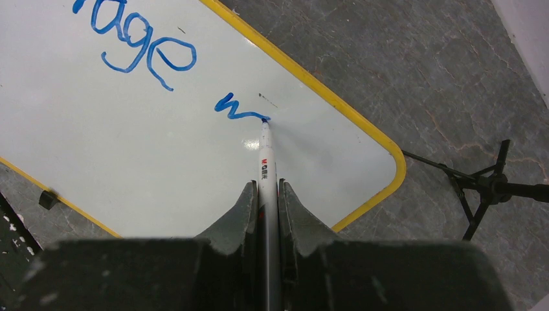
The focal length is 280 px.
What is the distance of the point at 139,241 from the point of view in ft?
0.112

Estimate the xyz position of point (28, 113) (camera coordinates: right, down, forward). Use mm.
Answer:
(-221, -39, 250)

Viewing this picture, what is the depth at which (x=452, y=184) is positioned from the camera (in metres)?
0.401

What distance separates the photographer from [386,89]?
0.392m

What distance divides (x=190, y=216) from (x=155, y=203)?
0.037 meters

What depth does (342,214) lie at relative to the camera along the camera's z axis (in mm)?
208

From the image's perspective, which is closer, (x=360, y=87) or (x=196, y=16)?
(x=196, y=16)

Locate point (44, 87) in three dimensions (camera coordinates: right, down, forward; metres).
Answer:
(-0.188, -0.056, 0.228)

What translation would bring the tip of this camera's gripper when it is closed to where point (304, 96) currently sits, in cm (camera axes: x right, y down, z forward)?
(2.1, -5.4, 2.4)

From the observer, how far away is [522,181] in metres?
0.425

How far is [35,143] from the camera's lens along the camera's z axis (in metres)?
0.268

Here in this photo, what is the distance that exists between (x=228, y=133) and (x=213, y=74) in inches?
1.65

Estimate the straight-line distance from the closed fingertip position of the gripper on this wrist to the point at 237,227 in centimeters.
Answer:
6.4

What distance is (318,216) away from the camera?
215 millimetres

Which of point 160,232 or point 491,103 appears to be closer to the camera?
point 160,232

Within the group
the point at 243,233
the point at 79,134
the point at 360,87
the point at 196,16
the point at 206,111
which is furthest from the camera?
the point at 360,87

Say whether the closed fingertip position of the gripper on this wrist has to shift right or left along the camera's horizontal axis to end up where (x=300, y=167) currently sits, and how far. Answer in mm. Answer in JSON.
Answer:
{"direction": "right", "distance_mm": 21}

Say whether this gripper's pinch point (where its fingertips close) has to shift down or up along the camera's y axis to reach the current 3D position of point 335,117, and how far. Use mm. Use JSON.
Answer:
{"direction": "up", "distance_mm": 41}

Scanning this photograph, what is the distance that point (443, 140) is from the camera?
404 mm

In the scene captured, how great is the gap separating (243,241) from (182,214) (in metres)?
0.207

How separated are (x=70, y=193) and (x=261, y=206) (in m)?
0.276

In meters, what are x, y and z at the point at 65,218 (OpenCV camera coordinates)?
(-0.248, 0.074, 0.330)

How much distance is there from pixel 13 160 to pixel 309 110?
318 millimetres

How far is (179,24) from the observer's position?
0.559ft

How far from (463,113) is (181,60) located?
1.342 ft

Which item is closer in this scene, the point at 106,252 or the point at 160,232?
the point at 106,252

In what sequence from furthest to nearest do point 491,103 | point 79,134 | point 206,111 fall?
point 491,103
point 79,134
point 206,111
